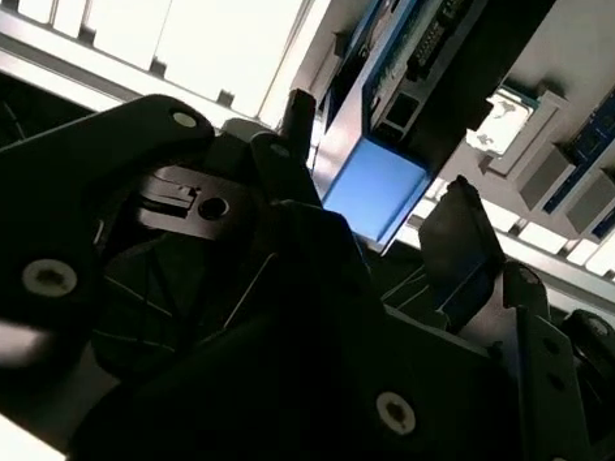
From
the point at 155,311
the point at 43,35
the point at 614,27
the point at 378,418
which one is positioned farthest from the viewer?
the point at 155,311

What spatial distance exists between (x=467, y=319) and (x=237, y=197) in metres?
0.060

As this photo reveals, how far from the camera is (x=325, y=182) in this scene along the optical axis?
0.146 metres

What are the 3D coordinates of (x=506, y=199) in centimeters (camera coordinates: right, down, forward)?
(12.1, -1.9, 30.5)

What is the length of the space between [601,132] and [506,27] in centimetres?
18.3

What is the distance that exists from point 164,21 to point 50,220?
0.229 metres

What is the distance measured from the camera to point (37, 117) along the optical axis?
3.954ft

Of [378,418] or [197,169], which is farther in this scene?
[197,169]

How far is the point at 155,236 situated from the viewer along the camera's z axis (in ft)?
0.333

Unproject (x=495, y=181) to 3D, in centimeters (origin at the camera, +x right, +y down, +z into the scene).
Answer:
(11.1, -2.9, 29.6)

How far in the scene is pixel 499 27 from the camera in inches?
4.46

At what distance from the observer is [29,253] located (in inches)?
2.62

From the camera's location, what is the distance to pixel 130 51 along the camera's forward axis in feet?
0.916

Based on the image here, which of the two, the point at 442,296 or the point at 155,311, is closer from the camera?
the point at 442,296

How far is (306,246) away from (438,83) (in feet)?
0.203

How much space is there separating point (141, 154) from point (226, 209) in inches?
0.84

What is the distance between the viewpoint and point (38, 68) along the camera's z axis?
286 millimetres

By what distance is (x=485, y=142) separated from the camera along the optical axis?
27.3 cm

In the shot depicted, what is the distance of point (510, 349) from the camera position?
9.3cm

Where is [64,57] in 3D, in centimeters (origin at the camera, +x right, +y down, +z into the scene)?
(-13.3, -9.5, 28.4)

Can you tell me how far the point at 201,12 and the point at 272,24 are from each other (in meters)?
0.038

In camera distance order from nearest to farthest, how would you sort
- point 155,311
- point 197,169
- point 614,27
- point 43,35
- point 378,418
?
point 378,418 → point 197,169 → point 614,27 → point 43,35 → point 155,311

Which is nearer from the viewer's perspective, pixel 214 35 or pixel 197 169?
pixel 197 169
